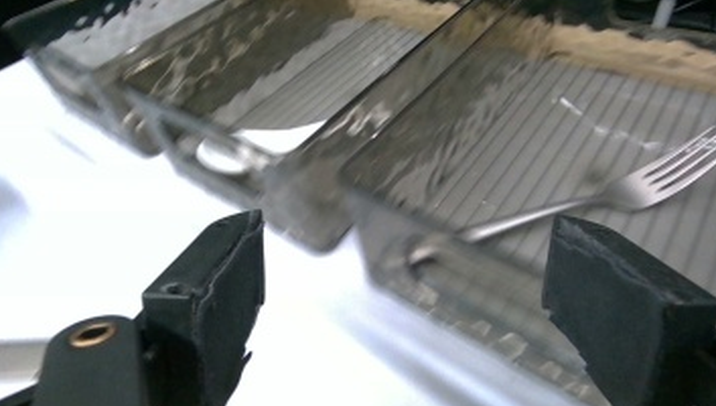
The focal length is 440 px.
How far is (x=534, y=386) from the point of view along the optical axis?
18.2cm

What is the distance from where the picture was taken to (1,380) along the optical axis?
0.227 metres

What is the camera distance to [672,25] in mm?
295

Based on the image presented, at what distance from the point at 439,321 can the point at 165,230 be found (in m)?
0.182

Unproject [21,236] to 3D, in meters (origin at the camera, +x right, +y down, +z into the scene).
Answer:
(-0.231, 0.023, 0.302)

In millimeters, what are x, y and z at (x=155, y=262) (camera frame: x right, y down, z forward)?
(-122, 36, 265)

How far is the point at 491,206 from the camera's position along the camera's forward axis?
25.4cm

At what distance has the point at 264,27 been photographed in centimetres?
35.2

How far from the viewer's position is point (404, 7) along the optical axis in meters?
0.407

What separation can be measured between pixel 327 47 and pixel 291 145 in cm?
14.1

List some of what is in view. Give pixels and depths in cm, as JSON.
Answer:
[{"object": "fork", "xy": [643, 191], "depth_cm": 24.1}]

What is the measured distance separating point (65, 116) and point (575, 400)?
1.474 feet

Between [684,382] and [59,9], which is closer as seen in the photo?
[684,382]

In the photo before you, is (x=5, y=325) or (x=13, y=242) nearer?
(x=5, y=325)

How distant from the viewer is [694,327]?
6.3 centimetres

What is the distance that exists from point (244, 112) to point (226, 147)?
0.467 ft

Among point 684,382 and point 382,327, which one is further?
point 382,327

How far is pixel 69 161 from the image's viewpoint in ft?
1.159
